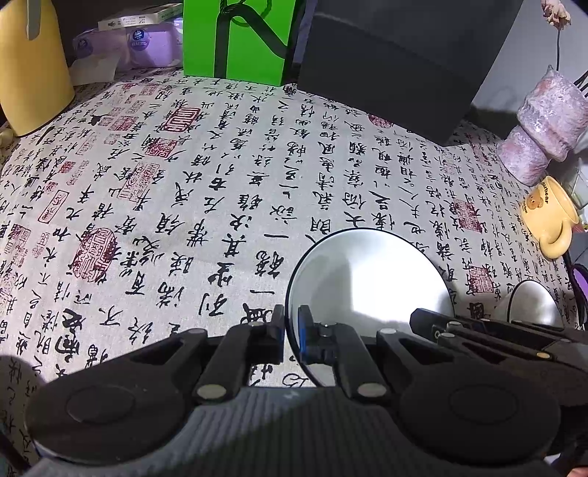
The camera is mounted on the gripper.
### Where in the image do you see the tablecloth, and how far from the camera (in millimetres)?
(184, 191), 252 millimeters

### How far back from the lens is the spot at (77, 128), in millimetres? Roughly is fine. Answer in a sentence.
The camera depth at the spot at (77, 128) is 283 millimeters.

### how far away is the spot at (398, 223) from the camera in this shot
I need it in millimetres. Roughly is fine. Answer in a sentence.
The depth of the spot at (398, 223) is 274 millimeters.

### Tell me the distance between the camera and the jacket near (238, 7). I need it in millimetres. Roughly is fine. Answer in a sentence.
No jacket in view, so I can't say.

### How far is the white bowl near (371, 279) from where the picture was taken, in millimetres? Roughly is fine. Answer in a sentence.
The white bowl near (371, 279) is at a depth of 198 millimeters.

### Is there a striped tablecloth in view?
No

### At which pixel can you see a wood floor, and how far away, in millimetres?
This photo doesn't show any wood floor.

